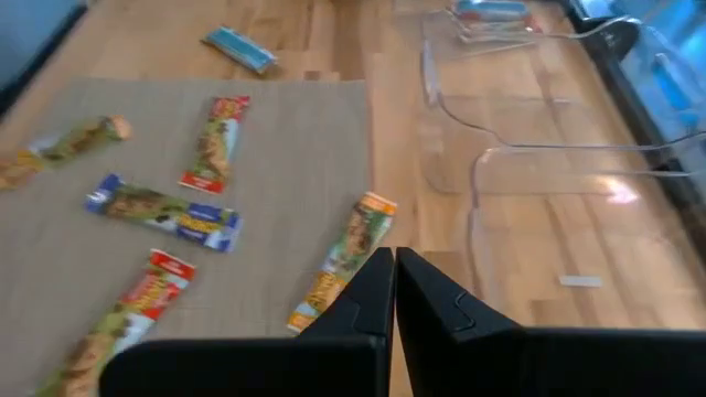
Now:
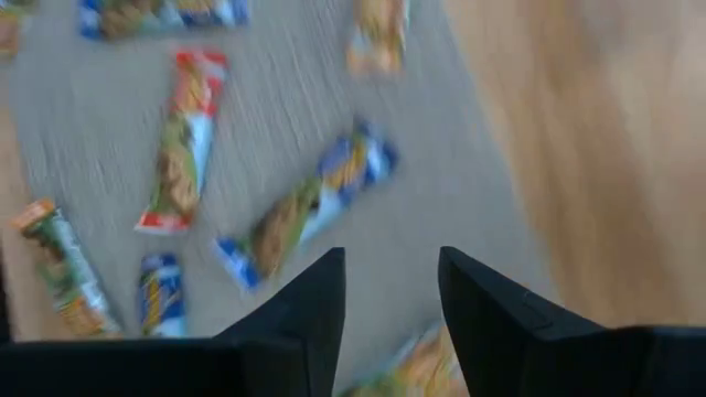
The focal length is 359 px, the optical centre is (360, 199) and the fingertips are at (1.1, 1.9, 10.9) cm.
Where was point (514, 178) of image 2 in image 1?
out of view
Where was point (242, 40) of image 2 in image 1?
[217, 262]
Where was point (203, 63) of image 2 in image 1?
[173, 269]
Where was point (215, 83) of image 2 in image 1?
[174, 290]
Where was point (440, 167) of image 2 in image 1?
out of view
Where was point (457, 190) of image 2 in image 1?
out of view
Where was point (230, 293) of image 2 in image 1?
out of view
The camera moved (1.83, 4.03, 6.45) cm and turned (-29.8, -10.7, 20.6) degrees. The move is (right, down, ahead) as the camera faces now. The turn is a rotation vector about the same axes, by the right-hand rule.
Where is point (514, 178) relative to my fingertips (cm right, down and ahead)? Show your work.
Match in image 1: out of view, so can't triangulate
Depth ≈ 22.0 cm
Right of the camera = (x - centre x) * depth / focal length = (514 - 360) * 22.0 / 359 = 9.4 cm
Down from the camera = (y - centre y) * depth / focal length = (178 - 199) * 22.0 / 359 = -1.3 cm
From the fingertips = (right, down, depth) - fingertips = (9.4, -1.3, 22.0) - (1.1, 1.9, 10.9) = (8.3, -3.2, 11.1) cm
Between the fingers? no
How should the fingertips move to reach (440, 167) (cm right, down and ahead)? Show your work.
Match in image 1: out of view, so can't triangulate
Depth ≈ 23.0 cm
Right of the camera = (x - centre x) * depth / focal length = (440 - 360) * 23.0 / 359 = 5.1 cm
Down from the camera = (y - centre y) * depth / focal length = (167 - 199) * 23.0 / 359 = -2.1 cm
From the fingertips = (right, down, depth) - fingertips = (5.1, -2.1, 23.0) - (1.1, 1.9, 10.9) = (4.0, -4.0, 12.1) cm
Between the fingers? no
